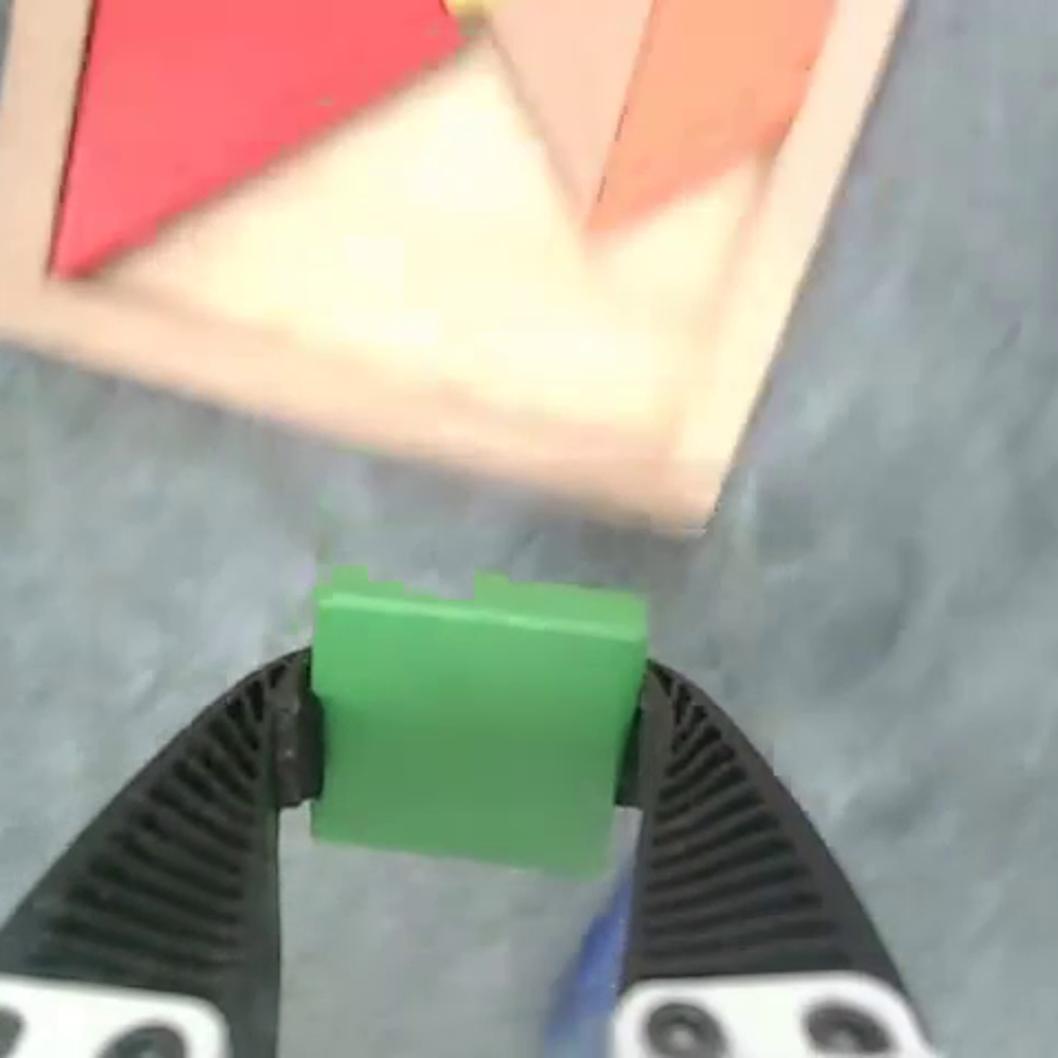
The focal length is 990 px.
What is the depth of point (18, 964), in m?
0.077
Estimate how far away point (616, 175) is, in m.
0.152
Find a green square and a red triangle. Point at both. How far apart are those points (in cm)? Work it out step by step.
Green square: at (477, 715), depth ≈ 12.3 cm
Red triangle: at (201, 89), depth ≈ 14.2 cm
Difference in the image plane ≈ 9.4 cm
Depth difference = 14.2 − 12.3 = 1.9 cm
Straight-line distance = √(difference in the image plane² + depth difference²) = √(9.4² + 1.9²) = 9.6 cm
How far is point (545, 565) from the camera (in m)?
0.181
